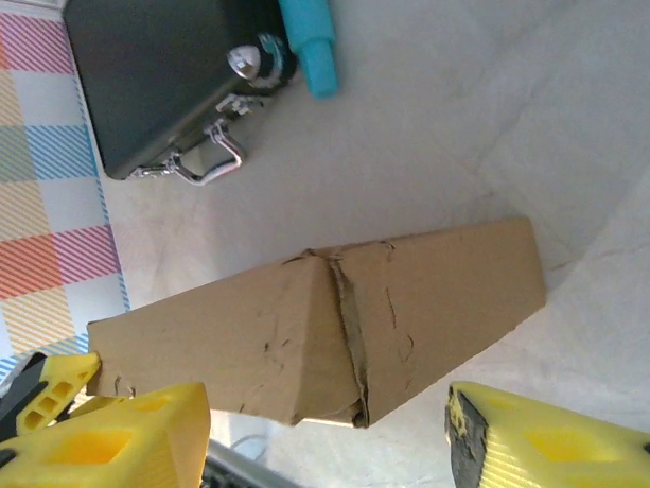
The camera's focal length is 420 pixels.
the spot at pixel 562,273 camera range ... 22.5 centimeters
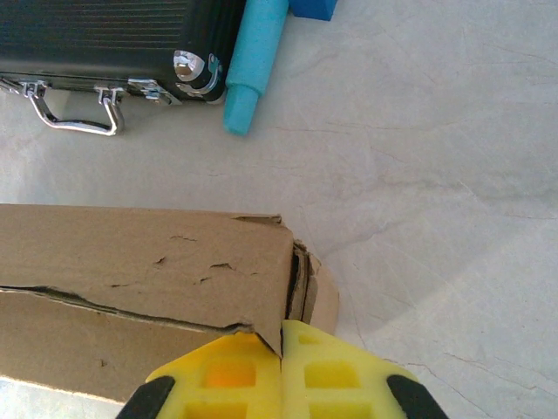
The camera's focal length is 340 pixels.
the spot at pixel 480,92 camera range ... 23.4 centimeters
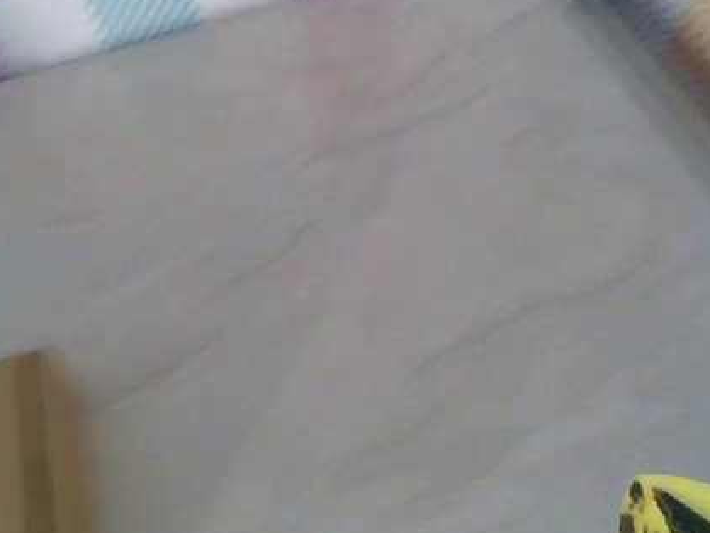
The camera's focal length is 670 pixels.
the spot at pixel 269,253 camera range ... 42.5 centimeters
